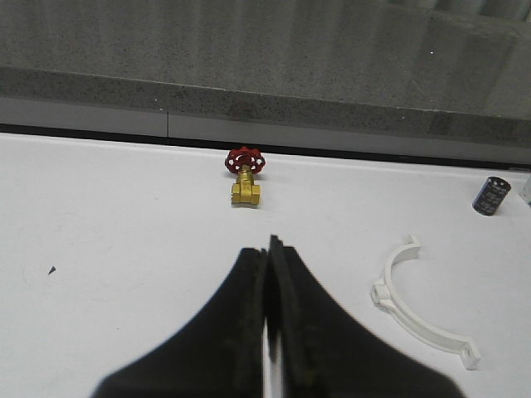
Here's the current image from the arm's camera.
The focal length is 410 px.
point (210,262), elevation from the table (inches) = 0.0
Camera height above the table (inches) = 12.9
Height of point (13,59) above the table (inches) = 3.9
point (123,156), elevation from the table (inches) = 0.0
